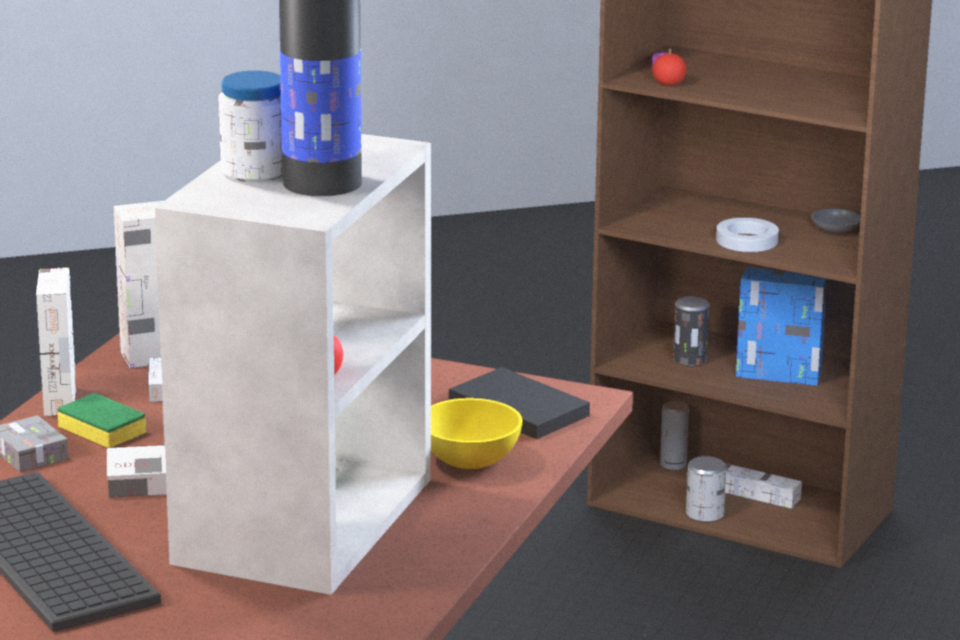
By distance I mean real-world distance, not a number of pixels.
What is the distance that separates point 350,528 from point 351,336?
8.84 inches

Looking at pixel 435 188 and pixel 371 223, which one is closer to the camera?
pixel 371 223

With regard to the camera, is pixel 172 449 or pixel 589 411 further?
pixel 589 411

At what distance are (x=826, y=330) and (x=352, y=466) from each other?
2.051 meters

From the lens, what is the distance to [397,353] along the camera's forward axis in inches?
119.17

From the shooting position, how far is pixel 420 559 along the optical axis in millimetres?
3010

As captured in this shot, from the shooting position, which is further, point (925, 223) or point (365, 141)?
point (925, 223)

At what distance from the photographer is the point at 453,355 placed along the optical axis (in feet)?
19.049

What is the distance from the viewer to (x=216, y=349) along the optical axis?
2864mm

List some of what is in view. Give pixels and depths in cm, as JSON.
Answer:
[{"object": "bowl", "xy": [473, 432], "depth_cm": 329.1}, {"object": "box", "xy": [55, 339], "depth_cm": 332.4}]

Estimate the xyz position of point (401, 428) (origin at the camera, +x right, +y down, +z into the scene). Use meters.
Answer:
(-0.095, 0.132, 3.168)

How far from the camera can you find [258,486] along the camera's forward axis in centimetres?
291.1

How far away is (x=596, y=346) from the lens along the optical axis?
500.2cm

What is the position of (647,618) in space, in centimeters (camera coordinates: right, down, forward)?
(30.3, 54.0, 471.6)

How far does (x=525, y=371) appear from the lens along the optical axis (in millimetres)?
5728

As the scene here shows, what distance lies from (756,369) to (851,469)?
0.276m

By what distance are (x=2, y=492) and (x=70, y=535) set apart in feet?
0.481

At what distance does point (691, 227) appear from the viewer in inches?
193.54
